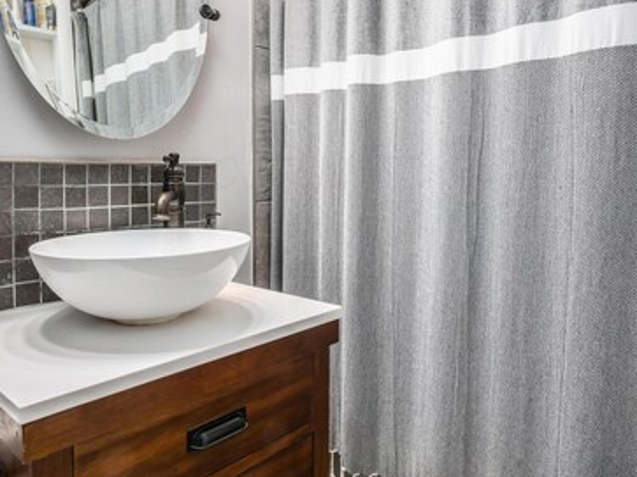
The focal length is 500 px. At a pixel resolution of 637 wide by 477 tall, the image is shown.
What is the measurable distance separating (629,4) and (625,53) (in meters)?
0.09

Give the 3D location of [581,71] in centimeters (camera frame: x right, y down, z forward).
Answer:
(49, -32, 93)

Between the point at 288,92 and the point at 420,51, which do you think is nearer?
the point at 420,51

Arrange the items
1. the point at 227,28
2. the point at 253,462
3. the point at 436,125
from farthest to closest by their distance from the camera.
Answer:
the point at 227,28
the point at 436,125
the point at 253,462

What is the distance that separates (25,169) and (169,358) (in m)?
0.54

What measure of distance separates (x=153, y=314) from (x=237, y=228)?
0.66 meters

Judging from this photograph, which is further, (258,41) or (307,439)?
(258,41)

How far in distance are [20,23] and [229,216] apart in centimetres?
71

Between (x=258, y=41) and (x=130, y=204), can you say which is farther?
(x=258, y=41)

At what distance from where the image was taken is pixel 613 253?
96cm

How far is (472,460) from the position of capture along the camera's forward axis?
1189 millimetres

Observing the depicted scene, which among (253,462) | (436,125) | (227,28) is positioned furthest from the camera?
(227,28)

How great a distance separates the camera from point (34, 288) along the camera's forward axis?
101 centimetres

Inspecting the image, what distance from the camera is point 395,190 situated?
124 cm

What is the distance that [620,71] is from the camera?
90cm

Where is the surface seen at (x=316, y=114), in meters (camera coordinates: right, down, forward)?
(-0.01, -0.35, 1.36)

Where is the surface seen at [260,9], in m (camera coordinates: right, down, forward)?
(-0.18, -0.70, 1.42)

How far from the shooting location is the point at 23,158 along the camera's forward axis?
97cm

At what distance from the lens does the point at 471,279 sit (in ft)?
3.77

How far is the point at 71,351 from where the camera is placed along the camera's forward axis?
2.52 ft

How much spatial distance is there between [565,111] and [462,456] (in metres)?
0.78

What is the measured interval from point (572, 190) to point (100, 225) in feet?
3.26

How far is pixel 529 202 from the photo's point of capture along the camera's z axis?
1.04 metres
